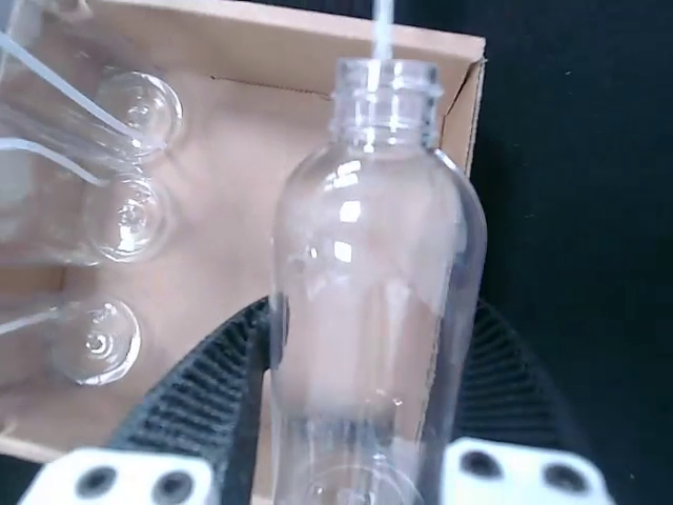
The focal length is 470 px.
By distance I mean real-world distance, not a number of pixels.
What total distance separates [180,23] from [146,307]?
0.368 feet

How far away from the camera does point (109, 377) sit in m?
0.201

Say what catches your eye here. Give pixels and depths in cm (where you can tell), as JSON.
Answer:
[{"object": "thin tube", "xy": [381, 26]}, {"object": "brown cardboard box", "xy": [263, 47], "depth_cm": 16.3}, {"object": "clear plastic bottle", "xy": [379, 241]}]

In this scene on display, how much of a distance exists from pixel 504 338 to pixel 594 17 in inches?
5.98

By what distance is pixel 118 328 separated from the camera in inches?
7.91

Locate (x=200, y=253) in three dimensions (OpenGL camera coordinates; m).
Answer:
(-0.061, 0.000, -0.201)

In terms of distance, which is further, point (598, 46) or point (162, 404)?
point (598, 46)

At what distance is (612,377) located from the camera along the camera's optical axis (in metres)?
0.188

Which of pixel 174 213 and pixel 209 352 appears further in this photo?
pixel 174 213

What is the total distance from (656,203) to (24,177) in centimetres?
23.9

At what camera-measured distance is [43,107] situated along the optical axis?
0.169 metres

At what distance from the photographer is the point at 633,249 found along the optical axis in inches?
7.40

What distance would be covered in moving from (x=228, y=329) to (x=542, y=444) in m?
0.072

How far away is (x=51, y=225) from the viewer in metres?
0.186

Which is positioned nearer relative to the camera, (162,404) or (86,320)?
(162,404)

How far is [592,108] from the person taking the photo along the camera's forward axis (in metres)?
0.190

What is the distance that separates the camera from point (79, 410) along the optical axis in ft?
0.601

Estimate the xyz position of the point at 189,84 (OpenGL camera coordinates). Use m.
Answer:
(-0.066, 0.071, -0.201)
